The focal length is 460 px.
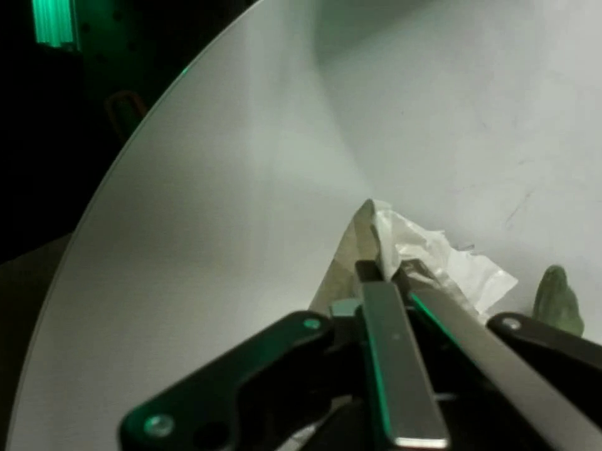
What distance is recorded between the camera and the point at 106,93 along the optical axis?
1.201ft

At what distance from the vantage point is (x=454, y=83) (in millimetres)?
345

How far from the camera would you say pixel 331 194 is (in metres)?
0.325

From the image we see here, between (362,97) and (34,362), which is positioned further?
(362,97)

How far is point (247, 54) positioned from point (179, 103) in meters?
0.059

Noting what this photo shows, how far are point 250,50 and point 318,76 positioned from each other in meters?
0.051

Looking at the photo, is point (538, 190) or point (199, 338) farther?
point (538, 190)

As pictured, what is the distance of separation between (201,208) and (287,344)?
0.216 meters

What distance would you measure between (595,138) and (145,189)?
1.117 feet

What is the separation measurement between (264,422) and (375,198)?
248mm

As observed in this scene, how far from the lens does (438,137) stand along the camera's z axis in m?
0.341

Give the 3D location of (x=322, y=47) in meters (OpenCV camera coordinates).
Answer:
(0.015, -0.128, 0.330)

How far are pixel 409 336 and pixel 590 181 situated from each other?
0.328 metres

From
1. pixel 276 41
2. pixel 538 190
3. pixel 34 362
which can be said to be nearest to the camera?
pixel 34 362

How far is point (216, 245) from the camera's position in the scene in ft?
1.017

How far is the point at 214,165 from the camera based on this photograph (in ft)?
1.024

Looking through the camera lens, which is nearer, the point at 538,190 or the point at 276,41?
the point at 276,41

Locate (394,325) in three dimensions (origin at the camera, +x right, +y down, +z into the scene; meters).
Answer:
(0.022, 0.024, 0.111)

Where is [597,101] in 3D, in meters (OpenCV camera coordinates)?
(0.233, -0.098, 0.365)

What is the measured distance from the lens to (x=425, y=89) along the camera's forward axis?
13.43 inches

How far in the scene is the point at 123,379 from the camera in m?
0.297

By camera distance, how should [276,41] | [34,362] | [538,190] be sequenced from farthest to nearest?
[538,190] > [276,41] > [34,362]

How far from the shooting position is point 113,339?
0.296m
